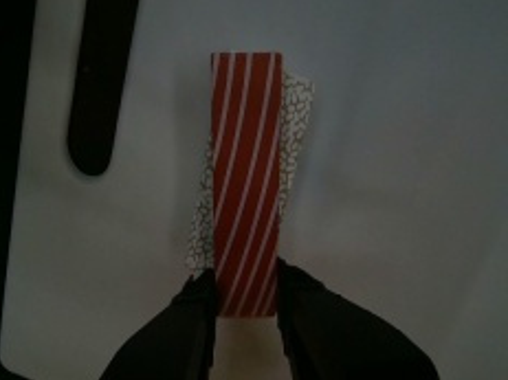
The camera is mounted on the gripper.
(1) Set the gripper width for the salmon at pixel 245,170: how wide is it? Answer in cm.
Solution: Roughly 2.4 cm.
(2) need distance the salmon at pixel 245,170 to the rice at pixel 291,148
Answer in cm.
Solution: Roughly 2.6 cm.
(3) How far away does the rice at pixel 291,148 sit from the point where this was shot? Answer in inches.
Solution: Roughly 5.6 in.
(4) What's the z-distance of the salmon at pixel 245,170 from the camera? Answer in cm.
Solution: Roughly 12.9 cm.
